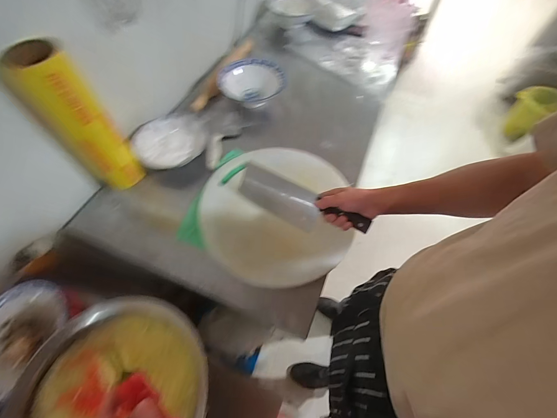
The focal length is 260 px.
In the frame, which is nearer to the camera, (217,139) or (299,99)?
(217,139)

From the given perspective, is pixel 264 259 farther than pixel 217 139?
No

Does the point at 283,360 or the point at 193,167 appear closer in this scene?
the point at 193,167

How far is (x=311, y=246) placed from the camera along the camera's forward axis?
592mm

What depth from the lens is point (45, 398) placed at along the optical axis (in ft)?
1.36

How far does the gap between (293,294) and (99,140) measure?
20.19 inches

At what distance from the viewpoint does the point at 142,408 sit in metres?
0.26

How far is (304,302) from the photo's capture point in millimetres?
542

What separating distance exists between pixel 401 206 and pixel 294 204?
16.86 inches

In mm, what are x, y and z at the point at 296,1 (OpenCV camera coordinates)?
(77, -863, 1097)

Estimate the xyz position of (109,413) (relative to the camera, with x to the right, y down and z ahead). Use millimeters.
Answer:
(-161, 196, 253)

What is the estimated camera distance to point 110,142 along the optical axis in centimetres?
57.9

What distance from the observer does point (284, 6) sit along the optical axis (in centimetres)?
106.7

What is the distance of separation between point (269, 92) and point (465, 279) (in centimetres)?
75.9

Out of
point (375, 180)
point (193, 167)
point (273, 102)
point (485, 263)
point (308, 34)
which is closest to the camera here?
point (485, 263)

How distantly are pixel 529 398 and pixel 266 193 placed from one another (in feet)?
2.41

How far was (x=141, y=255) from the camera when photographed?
1.907 ft

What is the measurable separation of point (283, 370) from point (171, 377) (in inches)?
35.83

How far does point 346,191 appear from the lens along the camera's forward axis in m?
0.52

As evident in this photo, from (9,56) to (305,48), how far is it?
0.90m

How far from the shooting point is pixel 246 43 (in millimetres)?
1002

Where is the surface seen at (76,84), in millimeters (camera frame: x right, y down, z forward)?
(-345, -212, 452)

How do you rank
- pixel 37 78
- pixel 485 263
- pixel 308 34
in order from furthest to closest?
pixel 308 34 → pixel 37 78 → pixel 485 263
